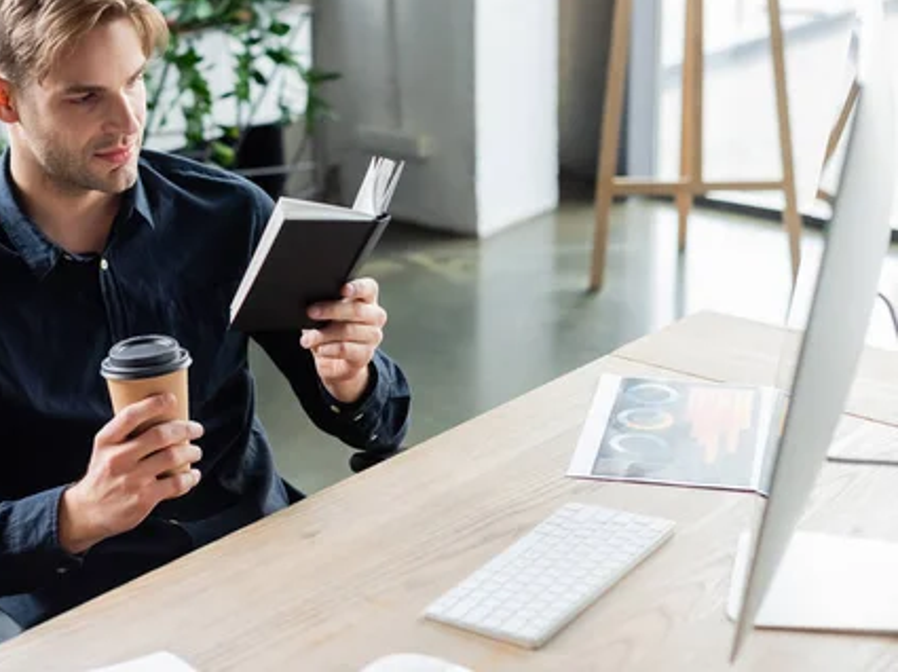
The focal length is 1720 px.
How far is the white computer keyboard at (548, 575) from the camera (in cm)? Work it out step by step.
Endpoints: (425, 617), (672, 523)
Physical size ≈ 24.6 cm
Size in pixels = √((672 − 425)² + (617 − 523)²) = 264 px
Depth = focal length × physical size / size in pixels = 1720 × 24.6 / 264 = 160.3 cm
